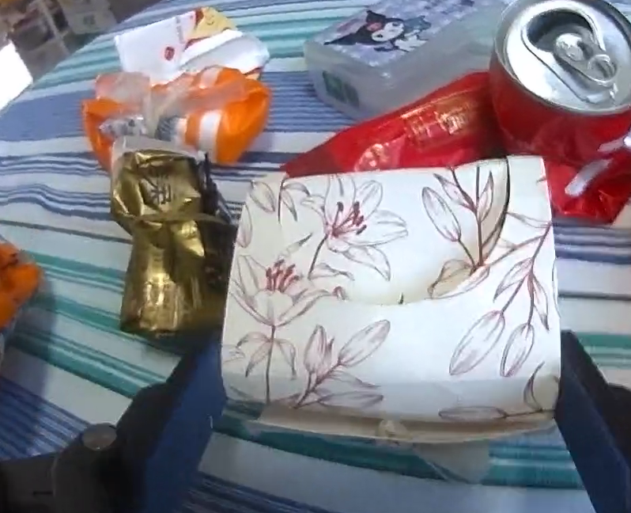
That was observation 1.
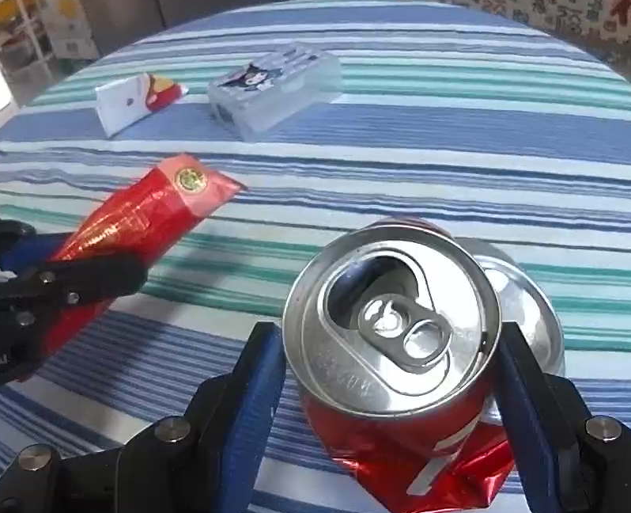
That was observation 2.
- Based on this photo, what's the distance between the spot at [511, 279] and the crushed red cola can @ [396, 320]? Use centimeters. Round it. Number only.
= 4
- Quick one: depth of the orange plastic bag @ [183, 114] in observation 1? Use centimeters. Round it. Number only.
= 20
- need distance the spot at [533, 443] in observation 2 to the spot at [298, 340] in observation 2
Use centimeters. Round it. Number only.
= 6
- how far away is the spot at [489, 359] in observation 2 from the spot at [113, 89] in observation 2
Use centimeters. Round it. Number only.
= 34
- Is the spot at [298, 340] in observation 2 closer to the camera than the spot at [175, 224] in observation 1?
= yes
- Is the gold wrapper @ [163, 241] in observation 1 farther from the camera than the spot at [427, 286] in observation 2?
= yes
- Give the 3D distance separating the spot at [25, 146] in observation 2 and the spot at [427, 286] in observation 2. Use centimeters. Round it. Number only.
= 43
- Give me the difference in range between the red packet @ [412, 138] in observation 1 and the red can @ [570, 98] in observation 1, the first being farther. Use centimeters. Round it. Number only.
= 4
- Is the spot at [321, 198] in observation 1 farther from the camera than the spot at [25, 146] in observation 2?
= no
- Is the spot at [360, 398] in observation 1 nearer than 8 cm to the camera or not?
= no
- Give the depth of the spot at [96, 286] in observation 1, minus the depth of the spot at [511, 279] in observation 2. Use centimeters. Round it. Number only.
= 7
